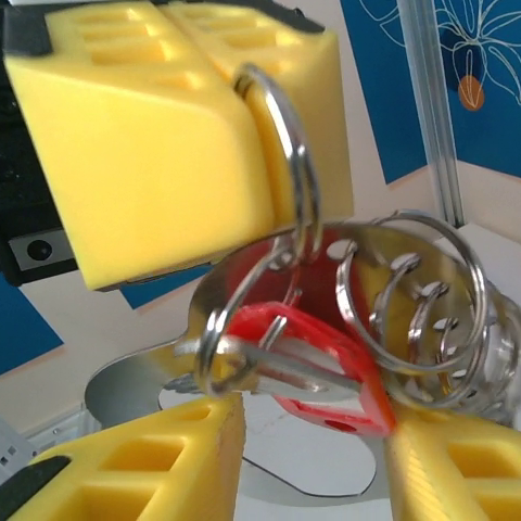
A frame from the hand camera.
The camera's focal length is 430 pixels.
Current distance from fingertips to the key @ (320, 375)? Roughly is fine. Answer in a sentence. The gap is 3cm.
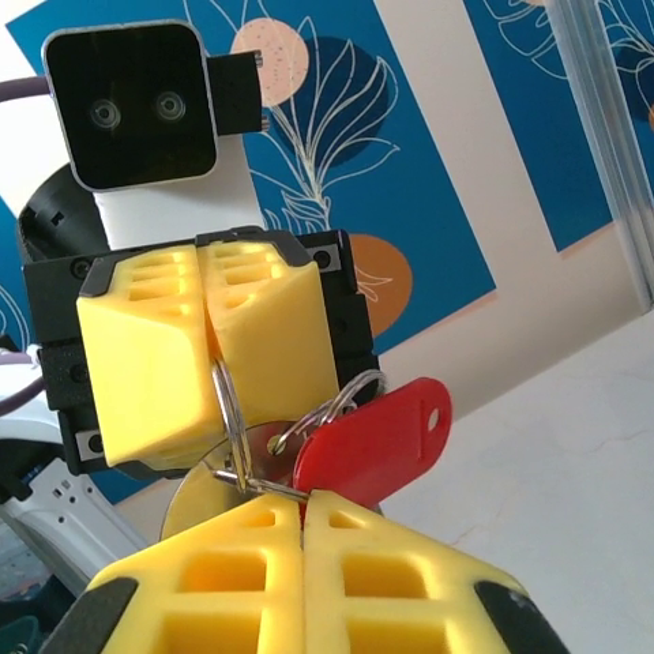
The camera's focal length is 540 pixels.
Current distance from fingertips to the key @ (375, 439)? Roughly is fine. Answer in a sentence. The gap is 2cm.
